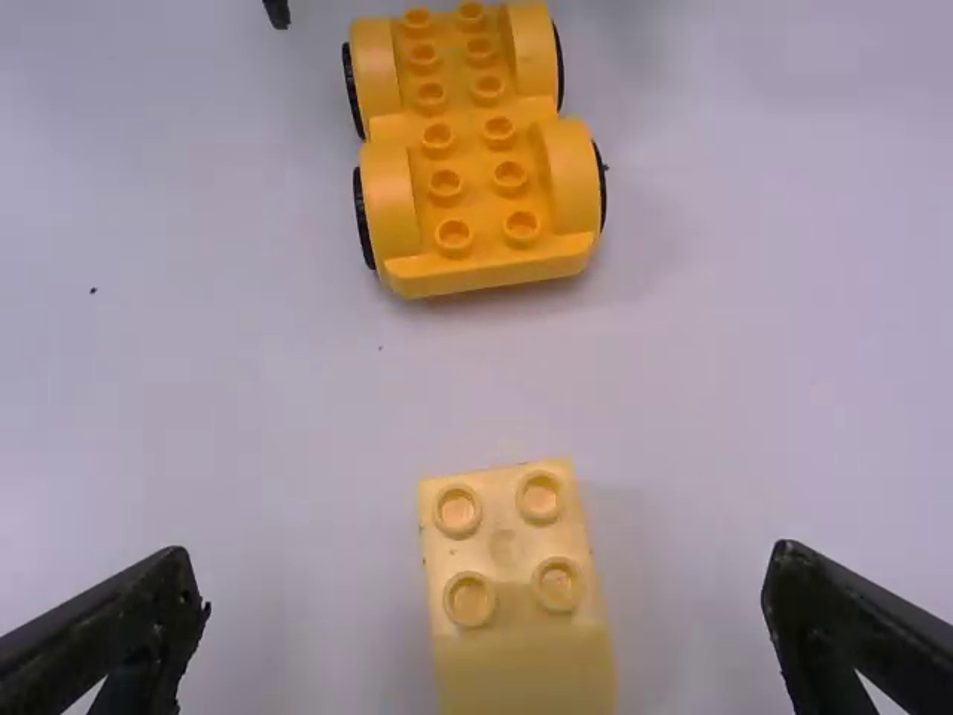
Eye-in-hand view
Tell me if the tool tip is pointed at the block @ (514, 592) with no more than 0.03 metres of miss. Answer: Yes
